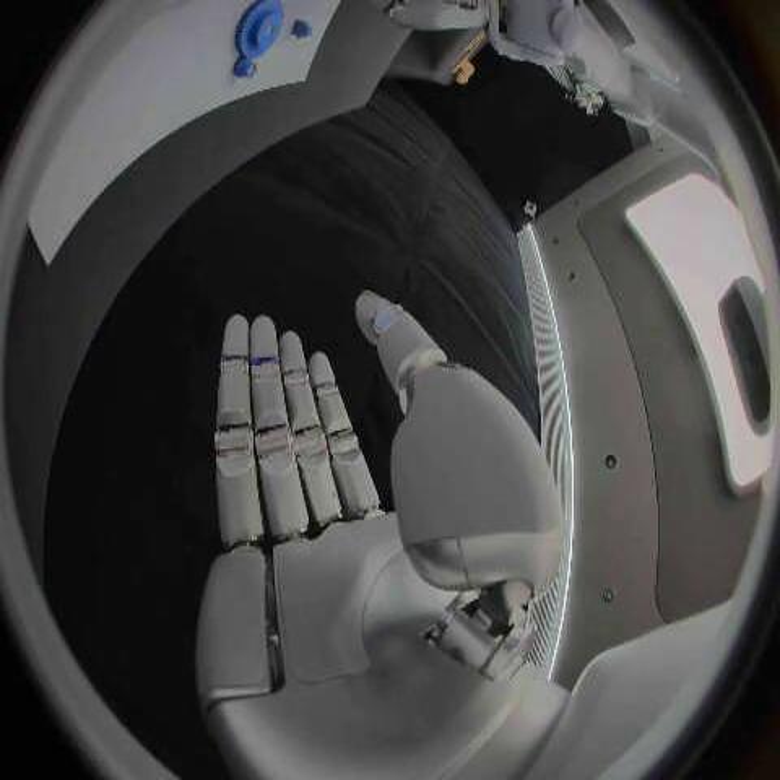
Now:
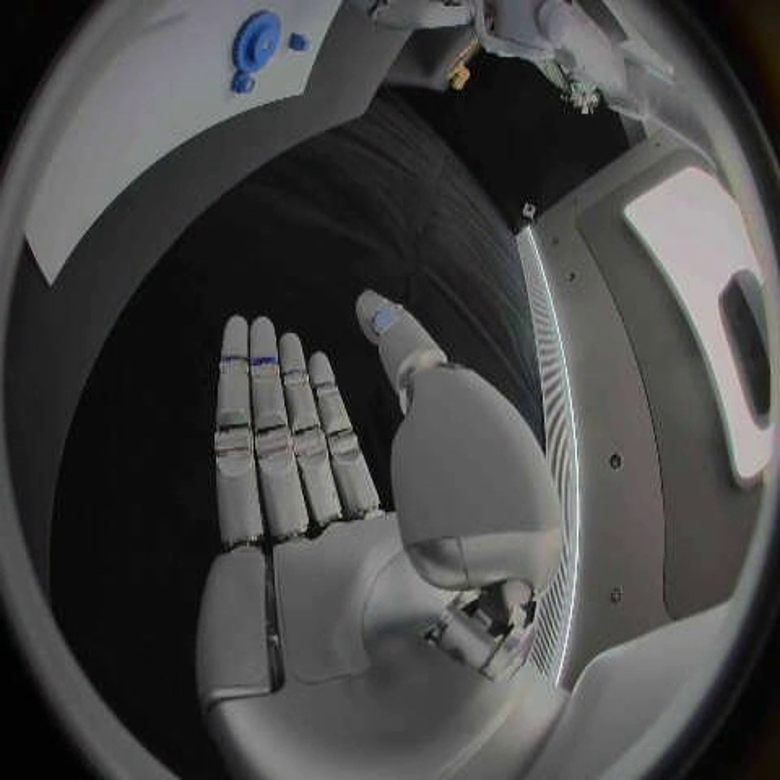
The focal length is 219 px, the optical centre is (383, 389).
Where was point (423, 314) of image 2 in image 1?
[422, 309]
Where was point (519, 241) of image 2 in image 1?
[519, 239]
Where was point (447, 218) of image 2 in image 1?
[448, 213]
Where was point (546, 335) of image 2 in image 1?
[545, 334]
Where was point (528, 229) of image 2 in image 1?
[529, 228]
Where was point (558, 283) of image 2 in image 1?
[557, 282]
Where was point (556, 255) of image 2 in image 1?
[556, 255]
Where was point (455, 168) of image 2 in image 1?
[457, 163]
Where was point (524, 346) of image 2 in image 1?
[523, 346]
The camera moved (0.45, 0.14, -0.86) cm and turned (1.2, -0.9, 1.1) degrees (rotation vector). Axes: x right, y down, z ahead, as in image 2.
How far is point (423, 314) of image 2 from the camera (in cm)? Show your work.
Match in image 1: (422, 309)
Lens distortion: too large to triangulate
Depth ≈ 87.8 cm
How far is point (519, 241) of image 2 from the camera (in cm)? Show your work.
Match in image 1: (519, 239)
Lens distortion: too large to triangulate
Depth ≈ 214.6 cm
